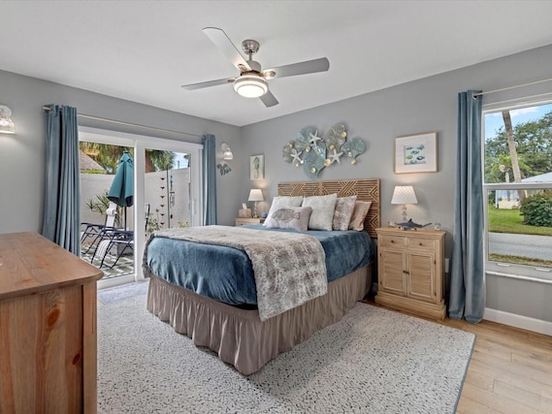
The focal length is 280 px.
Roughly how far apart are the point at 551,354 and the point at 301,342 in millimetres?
1993

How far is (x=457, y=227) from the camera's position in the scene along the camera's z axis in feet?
9.94

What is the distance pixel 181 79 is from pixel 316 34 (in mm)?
1653

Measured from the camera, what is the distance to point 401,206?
140 inches

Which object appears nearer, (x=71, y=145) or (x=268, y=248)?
(x=268, y=248)

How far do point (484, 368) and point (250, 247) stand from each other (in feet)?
6.38

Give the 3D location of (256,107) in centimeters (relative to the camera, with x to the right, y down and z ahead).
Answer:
(-29, -151, 428)

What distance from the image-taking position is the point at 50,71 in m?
2.97

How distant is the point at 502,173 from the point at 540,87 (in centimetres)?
82

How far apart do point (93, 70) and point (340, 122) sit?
307cm

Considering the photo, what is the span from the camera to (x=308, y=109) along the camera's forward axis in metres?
4.43

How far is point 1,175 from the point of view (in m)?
2.94

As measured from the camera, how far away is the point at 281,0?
1985mm

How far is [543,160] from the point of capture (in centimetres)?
276

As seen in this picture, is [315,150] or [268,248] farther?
[315,150]

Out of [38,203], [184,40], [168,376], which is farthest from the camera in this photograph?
[38,203]

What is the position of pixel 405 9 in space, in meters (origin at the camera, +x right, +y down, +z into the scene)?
(0.95, -1.45, 2.10)

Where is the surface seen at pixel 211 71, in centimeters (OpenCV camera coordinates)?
(-70, -147, 306)

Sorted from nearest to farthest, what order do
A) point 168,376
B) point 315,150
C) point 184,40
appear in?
point 168,376 → point 184,40 → point 315,150

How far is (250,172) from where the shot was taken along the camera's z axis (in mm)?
5347

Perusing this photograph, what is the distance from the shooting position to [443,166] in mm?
3234

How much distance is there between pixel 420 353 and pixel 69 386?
2.38 metres

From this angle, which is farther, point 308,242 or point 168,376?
point 308,242
